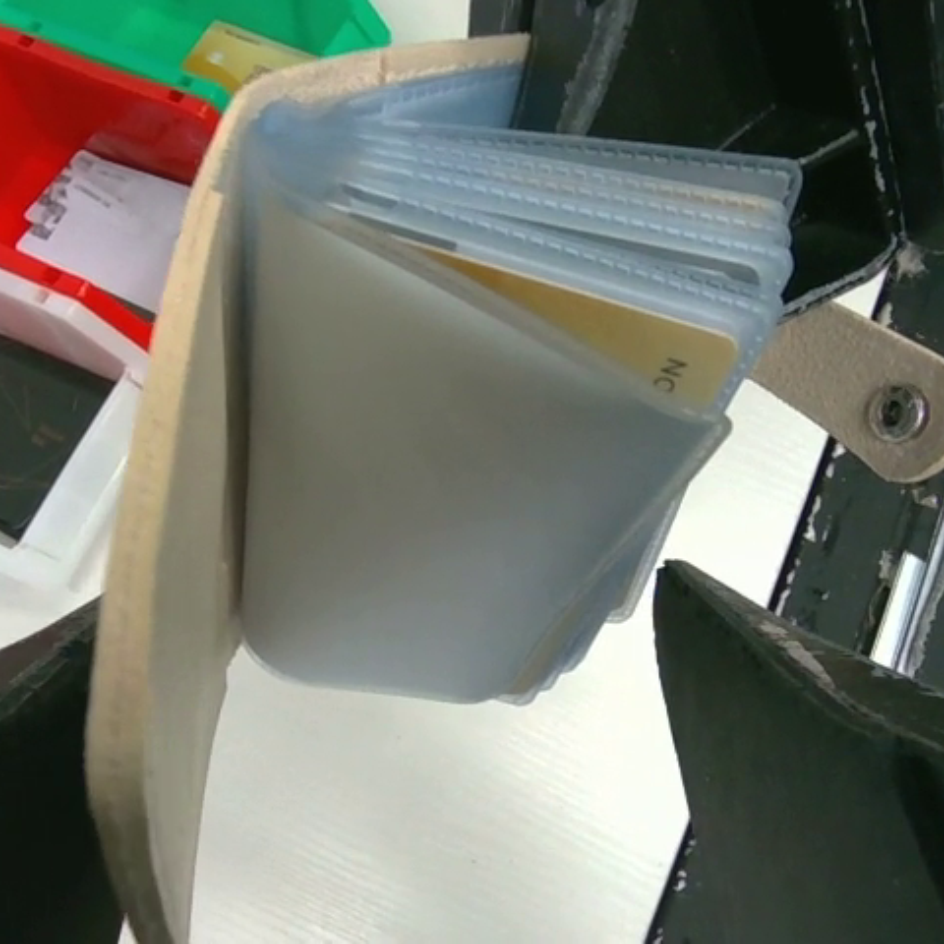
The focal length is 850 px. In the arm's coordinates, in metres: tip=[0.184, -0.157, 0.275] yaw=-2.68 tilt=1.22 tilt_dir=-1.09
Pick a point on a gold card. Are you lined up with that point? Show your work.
Gold card: at (677, 354)
Where the gripper would land, going straight down: (451, 702)
Gap right in the image ~ 0.034 m
Gap up in the image ~ 0.013 m
Image right, in the arm's axes = (cos(yaw), sin(yaw)) = (cos(-2.68), sin(-2.68)) = (-0.895, -0.445)
Image up, in the arm's axes = (-sin(yaw), cos(yaw)) = (0.445, -0.895)
Move = gap right * image right + gap up * image up = 0.034 * (-0.895, -0.445) + 0.013 * (0.445, -0.895) = (-0.025, -0.027) m
Goal = tip + move = (0.184, -0.157) + (-0.025, -0.027) = (0.159, -0.184) m
Distance to move = sqrt((-0.025)**2 + (-0.027)**2) = 0.037 m
Lined up (within 0.02 m)? 0.037 >= 0.02, so no
